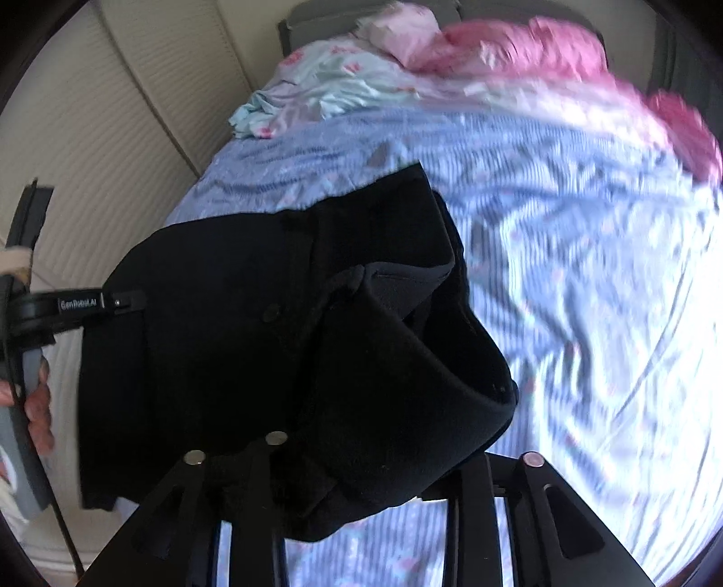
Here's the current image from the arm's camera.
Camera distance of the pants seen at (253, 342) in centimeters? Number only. 17.5
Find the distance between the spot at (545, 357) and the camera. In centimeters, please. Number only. 22.0
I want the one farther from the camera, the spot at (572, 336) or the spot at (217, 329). spot at (572, 336)
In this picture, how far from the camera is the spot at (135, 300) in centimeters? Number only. 17.9
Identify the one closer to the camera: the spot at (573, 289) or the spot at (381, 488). spot at (381, 488)
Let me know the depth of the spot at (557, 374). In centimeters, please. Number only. 21.1
